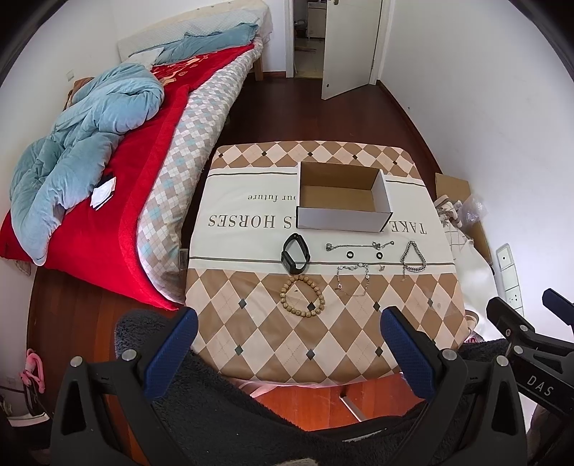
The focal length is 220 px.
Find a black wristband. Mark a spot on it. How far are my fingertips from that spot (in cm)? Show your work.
Where the fingertips would meet: pixel (288, 300), depth: about 13.1 cm
Black wristband: pixel (287, 262), depth: about 38.3 cm
Ahead = object depth - fingertip depth = 38.3 - 13.1 = 25.2 cm
Right of the fingertips: about -0.2 cm
Down from the fingertips: about 0.0 cm
Straight-line distance = sqrt(ahead^2 + right^2 + down^2) = sqrt(25.2^2 + (-0.2)^2 + 0.0^2) = 25.2 cm
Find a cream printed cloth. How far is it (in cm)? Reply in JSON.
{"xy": [248, 337], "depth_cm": 34.4}
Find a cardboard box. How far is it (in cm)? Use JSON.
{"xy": [455, 188], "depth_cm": 77.5}
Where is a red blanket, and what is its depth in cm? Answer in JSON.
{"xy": [108, 254], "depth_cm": 40.8}
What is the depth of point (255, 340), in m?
0.341
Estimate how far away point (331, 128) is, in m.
1.311
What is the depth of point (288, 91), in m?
1.595
